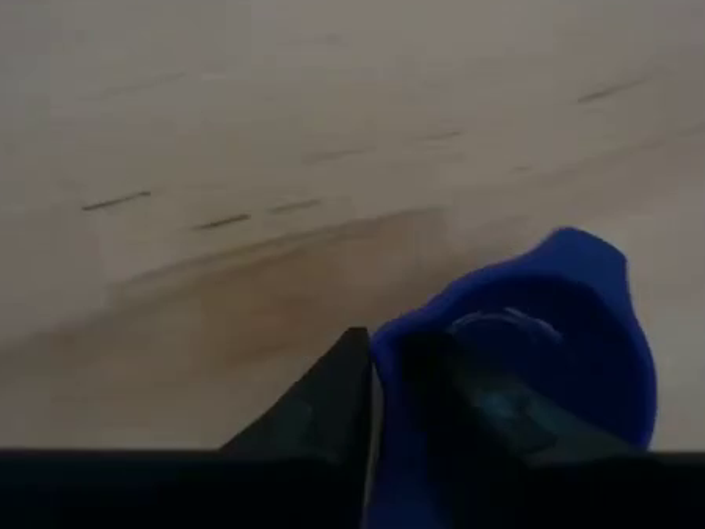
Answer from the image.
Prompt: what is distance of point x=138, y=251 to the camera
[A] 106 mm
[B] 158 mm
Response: A

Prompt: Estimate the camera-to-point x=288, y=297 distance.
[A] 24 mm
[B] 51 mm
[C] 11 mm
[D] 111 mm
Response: D

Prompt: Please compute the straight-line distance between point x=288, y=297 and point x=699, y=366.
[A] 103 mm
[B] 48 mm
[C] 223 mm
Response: A

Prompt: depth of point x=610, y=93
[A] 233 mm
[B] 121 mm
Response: B

